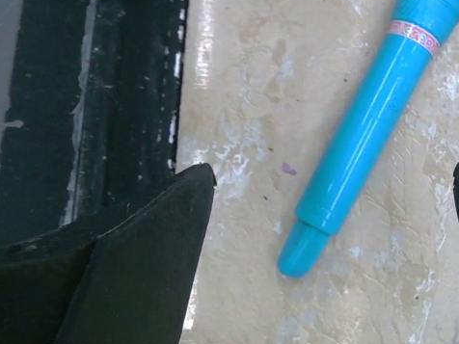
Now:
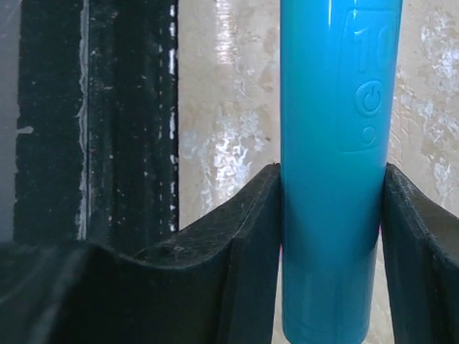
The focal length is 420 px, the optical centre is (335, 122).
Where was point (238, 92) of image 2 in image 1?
[243, 100]
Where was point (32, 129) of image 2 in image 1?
[21, 123]
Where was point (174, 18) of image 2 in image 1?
[183, 22]
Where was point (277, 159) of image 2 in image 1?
[278, 169]
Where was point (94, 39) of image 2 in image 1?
[98, 36]
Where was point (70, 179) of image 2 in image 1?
[58, 178]
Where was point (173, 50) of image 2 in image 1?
[179, 53]
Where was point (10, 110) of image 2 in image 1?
out of view
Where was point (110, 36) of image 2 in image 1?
[115, 34]
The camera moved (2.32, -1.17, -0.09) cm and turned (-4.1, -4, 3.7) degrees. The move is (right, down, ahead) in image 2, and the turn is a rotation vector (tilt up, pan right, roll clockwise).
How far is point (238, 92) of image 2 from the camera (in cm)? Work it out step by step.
Match in image 1: (243, 100)
Lens distortion: small
Corrected for the turn = (243, 100) rotated by (4.1, 4, -3.7) degrees = (271, 75)
Parallax in x = 271 - 238 = 33 px
Pixels from centre = 271 - 335 = -64 px
Depth = (focal length * move right - pixels from centre * move ahead) / parallax = (420 * 2.32 - (-64) * (-0.09)) / 33 = (974.4 - 5.76) / 33 = 968.64 / 33 = 29.4 cm
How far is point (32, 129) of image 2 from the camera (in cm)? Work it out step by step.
Match in image 1: (21, 123)
Lens distortion: too large to triangulate
Depth ~ 29.0 cm
